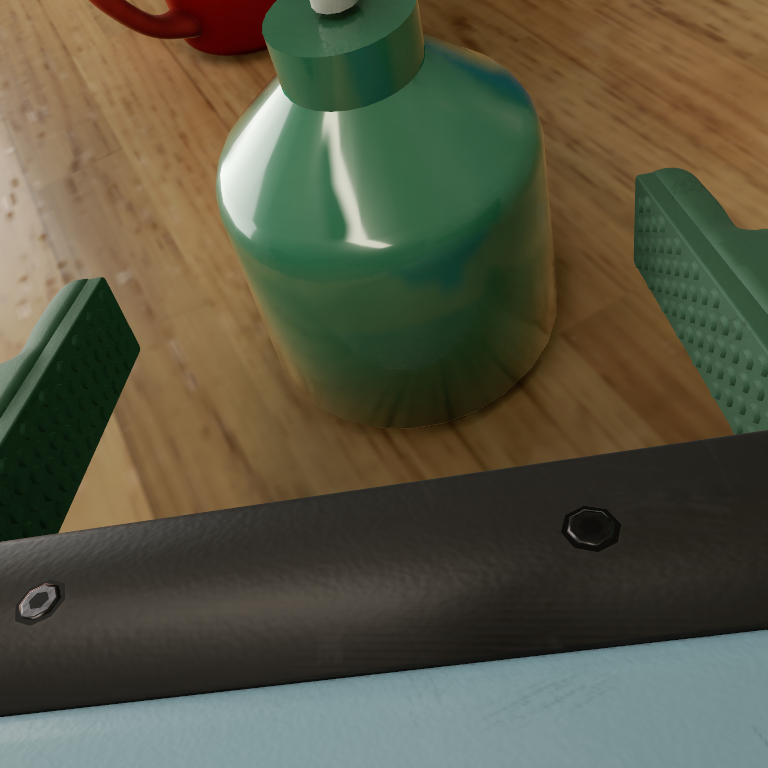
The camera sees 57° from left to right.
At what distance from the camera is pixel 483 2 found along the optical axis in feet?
1.01

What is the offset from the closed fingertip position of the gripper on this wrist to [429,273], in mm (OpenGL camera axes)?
(13, -1, 1)

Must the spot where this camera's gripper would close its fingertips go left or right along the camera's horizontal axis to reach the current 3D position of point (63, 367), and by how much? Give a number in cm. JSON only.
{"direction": "left", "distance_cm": 5.5}

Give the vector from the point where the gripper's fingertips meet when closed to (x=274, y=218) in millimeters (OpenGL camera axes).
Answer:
(-20, 11, -1)

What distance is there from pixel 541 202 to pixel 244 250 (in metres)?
0.07

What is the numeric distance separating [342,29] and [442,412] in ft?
0.31

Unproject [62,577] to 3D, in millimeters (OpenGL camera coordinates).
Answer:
(-31, -19, -67)

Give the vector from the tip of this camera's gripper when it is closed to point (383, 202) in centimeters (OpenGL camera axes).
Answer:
(0.3, 1.2, 0.7)

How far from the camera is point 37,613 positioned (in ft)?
0.21

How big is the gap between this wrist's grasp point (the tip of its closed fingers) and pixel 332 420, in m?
0.07

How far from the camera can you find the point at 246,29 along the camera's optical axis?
1.012 feet

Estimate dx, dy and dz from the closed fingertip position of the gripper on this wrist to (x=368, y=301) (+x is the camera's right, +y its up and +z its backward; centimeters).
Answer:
(0.0, -0.7, -0.4)

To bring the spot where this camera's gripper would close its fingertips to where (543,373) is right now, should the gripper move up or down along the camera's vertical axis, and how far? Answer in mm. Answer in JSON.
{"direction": "down", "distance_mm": 22}

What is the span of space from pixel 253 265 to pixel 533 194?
0.215 ft

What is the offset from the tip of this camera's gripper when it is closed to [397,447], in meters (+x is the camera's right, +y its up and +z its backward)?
(0.007, -0.042, -0.045)

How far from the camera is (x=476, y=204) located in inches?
5.76

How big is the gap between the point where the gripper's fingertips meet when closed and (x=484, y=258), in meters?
0.03

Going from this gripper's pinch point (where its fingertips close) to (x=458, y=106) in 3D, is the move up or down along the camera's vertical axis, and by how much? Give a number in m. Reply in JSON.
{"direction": "up", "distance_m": 0.033}

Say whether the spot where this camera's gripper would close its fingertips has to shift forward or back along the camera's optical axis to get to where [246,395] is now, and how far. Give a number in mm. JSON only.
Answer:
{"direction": "forward", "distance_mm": 65}

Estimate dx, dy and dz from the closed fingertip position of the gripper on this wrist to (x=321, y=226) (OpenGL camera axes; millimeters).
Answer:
(-10, 8, 4)
